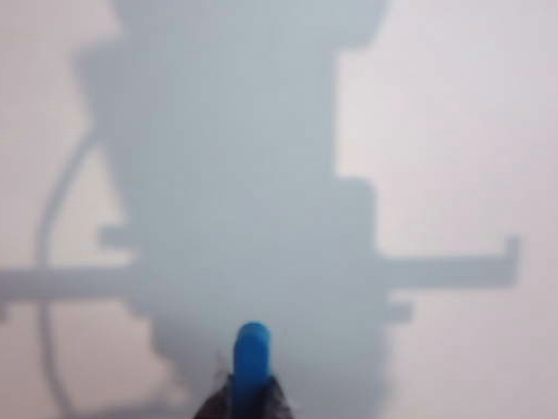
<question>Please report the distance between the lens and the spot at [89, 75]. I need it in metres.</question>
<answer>0.156 m from the camera.</answer>
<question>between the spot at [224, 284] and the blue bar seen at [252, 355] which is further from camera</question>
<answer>The spot at [224, 284].</answer>
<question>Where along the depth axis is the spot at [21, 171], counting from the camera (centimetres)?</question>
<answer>Maybe 16.2 cm.</answer>
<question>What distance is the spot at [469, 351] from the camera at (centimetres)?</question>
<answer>It's roughly 18.4 cm from the lens.</answer>
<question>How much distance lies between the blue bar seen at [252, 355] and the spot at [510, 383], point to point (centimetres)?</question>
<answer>About 13.9 cm apart.</answer>
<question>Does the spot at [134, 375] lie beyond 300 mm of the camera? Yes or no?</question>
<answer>No</answer>
